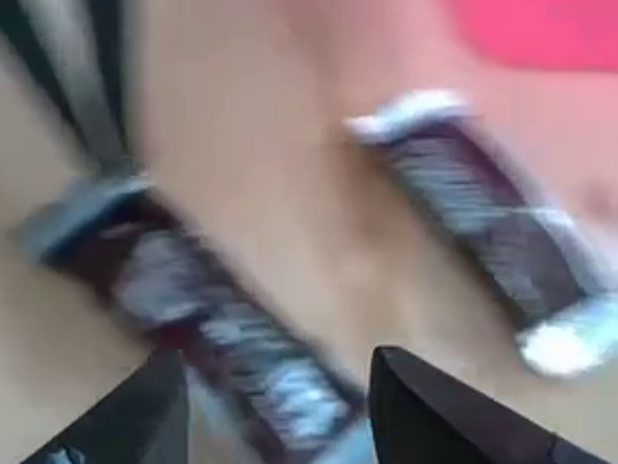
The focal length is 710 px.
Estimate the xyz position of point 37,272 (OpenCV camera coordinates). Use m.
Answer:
(-0.058, 0.009, 0.147)

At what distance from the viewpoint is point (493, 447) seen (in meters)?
0.074

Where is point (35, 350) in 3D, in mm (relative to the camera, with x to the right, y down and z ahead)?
(-55, 24, 137)

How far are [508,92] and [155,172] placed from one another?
108mm

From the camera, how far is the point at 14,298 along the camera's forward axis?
0.466 feet

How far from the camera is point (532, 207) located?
6.97 inches

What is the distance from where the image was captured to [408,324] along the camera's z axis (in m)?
0.163

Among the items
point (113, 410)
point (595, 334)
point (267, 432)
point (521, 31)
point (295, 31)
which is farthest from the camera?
point (521, 31)

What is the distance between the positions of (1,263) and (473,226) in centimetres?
10.7

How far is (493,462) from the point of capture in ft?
0.233

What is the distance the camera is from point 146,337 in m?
0.140

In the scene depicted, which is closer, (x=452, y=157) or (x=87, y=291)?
(x=87, y=291)

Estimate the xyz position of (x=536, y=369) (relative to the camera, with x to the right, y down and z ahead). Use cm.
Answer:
(4.9, 3.0, 15.8)

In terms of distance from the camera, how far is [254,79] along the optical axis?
19.2cm

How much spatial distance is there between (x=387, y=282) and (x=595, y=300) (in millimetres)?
47

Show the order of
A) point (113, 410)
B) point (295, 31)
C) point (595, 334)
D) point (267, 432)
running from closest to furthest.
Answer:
point (113, 410) < point (267, 432) < point (595, 334) < point (295, 31)

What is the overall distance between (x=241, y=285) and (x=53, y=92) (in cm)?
5.3

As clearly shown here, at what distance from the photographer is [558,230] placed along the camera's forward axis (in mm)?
176

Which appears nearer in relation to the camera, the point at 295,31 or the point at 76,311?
the point at 76,311

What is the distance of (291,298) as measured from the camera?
159 mm

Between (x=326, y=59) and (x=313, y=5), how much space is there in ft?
0.073

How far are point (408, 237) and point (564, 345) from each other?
4.3 cm

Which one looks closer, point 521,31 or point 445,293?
point 445,293
